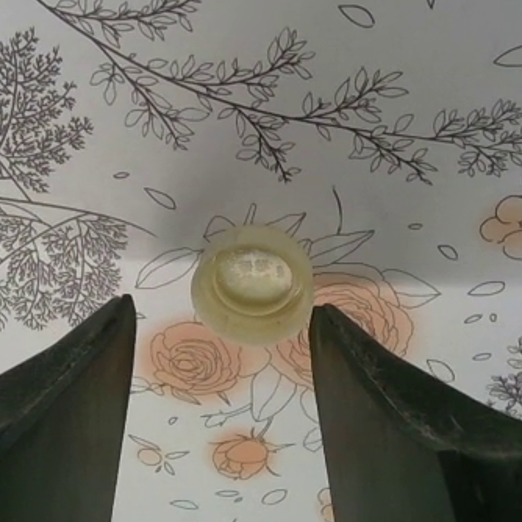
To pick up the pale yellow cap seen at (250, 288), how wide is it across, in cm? Around 2.8 centimetres, I'd say.
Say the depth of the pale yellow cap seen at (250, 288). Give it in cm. Looks like 14.3 centimetres.
